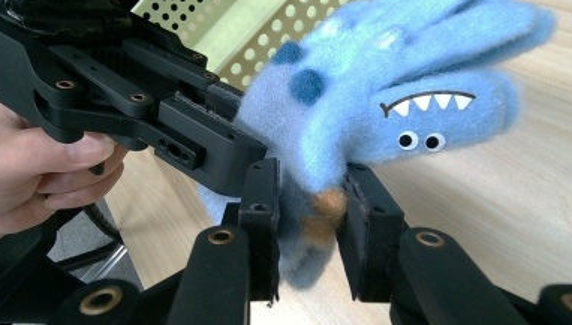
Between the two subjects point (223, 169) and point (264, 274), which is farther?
point (223, 169)

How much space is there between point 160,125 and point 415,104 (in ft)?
0.275

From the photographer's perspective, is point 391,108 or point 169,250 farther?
point 169,250

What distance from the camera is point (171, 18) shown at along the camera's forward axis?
0.387m

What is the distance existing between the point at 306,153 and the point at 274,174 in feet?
0.035

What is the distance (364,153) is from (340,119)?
0.040 feet

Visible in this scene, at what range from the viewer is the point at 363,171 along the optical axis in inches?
3.53

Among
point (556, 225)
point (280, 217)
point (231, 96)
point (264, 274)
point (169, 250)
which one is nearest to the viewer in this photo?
point (264, 274)

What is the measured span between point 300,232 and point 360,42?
0.058m

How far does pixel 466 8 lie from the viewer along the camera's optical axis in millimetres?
91

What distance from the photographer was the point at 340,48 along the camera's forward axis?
0.099 meters

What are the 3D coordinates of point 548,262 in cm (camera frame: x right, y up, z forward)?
(13.5, -5.2, 17.3)

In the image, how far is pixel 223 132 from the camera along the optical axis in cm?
11.1

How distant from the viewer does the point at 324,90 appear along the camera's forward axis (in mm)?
114

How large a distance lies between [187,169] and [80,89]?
0.044 metres

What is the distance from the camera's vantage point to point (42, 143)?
12.8cm

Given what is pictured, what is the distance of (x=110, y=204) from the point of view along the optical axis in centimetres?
37.2

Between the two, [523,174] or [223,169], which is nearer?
[223,169]

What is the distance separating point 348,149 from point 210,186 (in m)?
0.053

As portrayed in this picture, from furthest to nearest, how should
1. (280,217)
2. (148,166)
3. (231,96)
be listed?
(148,166) > (231,96) > (280,217)

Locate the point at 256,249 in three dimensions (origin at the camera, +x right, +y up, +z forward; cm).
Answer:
(-0.6, -1.8, 6.9)

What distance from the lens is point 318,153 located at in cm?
8.7

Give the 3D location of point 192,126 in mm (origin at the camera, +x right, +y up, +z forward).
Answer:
(-32, 12, 111)
